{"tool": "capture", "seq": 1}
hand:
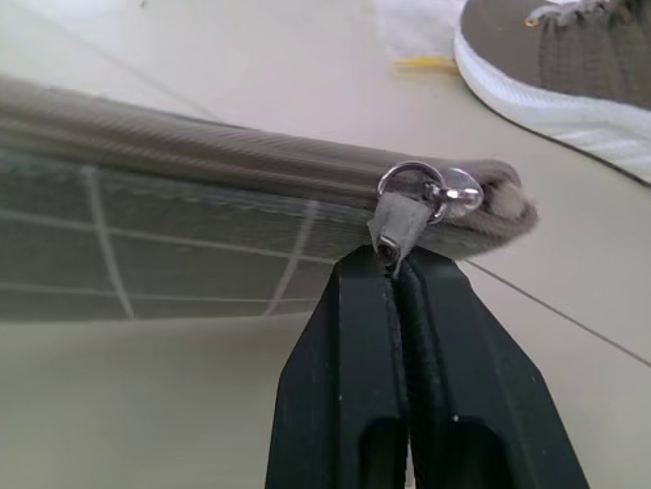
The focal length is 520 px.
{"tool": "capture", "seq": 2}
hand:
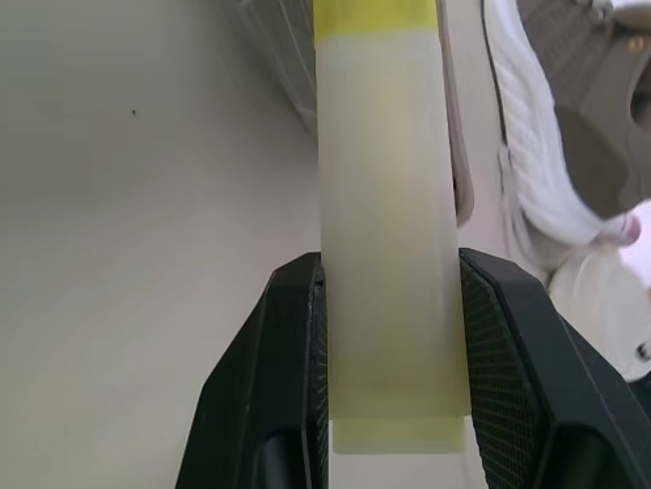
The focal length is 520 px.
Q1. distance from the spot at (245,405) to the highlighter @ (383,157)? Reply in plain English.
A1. Somewhere around 50 millimetres.

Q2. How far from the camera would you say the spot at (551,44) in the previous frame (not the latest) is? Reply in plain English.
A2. The camera is 305 millimetres from the spot at (551,44) in the previous frame (not the latest).

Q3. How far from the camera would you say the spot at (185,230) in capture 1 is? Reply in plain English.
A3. Around 88 millimetres.

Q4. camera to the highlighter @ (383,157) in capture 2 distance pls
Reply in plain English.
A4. Depth: 91 millimetres.

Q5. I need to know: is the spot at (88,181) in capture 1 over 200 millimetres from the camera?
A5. no

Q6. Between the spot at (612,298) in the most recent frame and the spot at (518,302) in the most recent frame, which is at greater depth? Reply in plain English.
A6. I think the spot at (612,298) in the most recent frame.

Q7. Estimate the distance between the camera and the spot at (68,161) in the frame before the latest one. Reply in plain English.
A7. Somewhere near 73 millimetres.

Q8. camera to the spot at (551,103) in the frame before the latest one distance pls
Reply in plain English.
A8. Close to 305 millimetres.

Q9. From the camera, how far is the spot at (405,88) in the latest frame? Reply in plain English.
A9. I'd say 92 millimetres.

